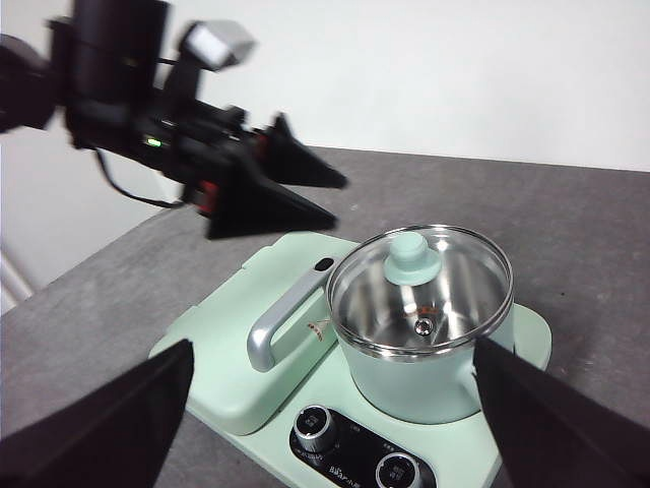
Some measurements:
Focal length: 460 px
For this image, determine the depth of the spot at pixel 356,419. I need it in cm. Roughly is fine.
approximately 40 centimeters
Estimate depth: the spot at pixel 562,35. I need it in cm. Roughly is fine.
approximately 64 centimeters
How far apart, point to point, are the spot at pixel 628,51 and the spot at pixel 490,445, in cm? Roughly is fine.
approximately 55 centimeters
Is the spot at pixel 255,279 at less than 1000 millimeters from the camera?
yes
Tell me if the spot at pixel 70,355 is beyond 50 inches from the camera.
no
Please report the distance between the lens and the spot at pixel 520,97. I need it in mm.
approximately 719 millimeters
